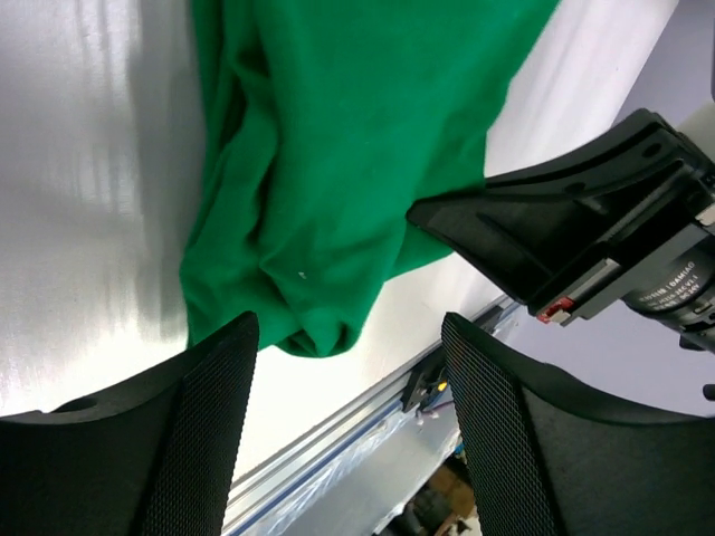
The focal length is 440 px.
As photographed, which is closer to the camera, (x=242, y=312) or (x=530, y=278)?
(x=242, y=312)

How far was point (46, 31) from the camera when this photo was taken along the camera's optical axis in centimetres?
9.6

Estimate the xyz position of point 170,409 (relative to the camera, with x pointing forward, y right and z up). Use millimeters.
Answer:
(79, -34, -25)

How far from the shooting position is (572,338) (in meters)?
0.749

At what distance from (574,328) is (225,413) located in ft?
2.456

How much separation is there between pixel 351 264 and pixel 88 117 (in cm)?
10.2

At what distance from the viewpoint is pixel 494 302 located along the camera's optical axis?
56.0 centimetres

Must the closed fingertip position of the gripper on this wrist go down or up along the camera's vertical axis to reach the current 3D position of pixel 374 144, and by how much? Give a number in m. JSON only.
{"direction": "up", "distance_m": 0.061}

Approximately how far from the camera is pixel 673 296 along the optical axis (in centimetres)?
21.0

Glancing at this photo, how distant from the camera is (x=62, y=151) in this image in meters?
0.110

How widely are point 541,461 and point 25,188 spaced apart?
13.1cm

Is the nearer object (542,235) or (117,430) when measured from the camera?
(117,430)

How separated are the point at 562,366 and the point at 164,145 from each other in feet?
2.616

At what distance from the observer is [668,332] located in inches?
25.67

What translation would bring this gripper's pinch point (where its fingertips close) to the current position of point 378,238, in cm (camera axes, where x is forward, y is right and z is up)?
(3.9, 1.2, 3.2)

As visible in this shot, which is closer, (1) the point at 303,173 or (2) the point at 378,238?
(1) the point at 303,173

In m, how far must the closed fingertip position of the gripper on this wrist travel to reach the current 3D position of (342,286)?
0.031

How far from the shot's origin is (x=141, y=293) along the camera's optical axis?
0.150m

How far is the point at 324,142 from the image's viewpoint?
0.125 metres

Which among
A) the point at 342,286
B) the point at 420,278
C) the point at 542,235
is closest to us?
the point at 342,286

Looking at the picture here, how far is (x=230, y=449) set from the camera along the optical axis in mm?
117

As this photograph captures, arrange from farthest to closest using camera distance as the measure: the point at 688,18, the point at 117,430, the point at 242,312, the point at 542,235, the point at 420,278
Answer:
the point at 688,18 → the point at 420,278 → the point at 542,235 → the point at 242,312 → the point at 117,430

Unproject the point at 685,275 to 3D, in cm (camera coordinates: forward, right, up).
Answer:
(20.4, 15.4, -0.2)

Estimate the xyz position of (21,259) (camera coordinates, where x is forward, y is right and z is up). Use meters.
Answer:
(0.116, -0.090, 0.003)

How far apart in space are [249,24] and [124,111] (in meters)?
0.041

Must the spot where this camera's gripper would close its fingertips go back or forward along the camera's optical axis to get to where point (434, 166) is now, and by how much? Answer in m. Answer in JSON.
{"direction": "forward", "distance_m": 0.050}

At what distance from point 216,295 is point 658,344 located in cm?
73.1
